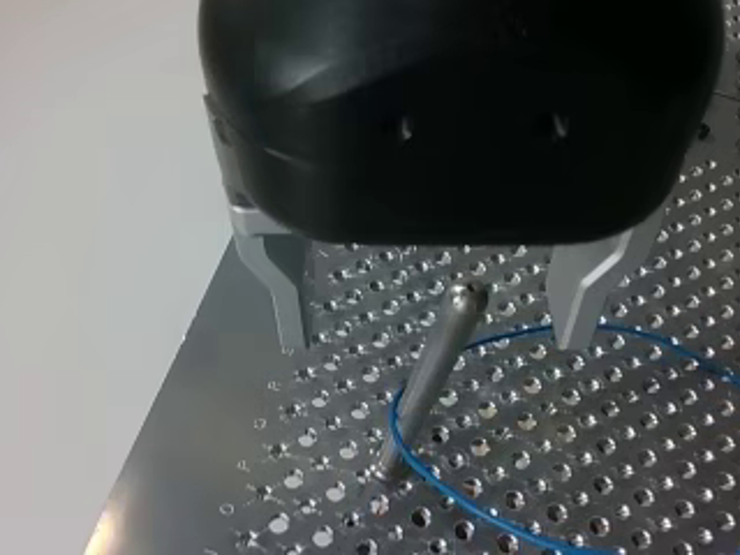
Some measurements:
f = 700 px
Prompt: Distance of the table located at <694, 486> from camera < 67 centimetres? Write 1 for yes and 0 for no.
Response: 1

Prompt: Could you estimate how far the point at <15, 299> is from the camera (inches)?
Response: Depth: 13.6 inches.

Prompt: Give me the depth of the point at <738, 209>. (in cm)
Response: Looks like 43.3 centimetres.

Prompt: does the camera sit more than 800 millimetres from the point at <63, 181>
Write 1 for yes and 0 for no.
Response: 0

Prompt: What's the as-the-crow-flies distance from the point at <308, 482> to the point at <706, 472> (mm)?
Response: Roughly 194 millimetres.

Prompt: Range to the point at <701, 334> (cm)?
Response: The point at <701, 334> sits about 38.2 centimetres away.

